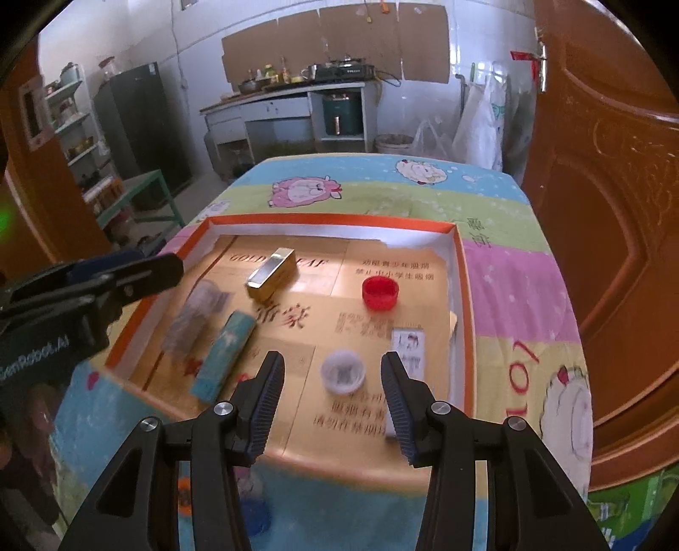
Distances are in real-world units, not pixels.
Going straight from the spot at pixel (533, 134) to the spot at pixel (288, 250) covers 93.9 cm.
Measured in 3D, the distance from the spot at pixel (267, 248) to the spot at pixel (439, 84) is 188.4 cm.
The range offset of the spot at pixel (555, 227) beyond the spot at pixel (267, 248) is 23.4 cm.
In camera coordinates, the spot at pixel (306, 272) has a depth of 25.2 cm.
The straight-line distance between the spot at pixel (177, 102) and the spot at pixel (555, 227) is 308.5 cm.
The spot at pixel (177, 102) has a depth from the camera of 177.9 cm.
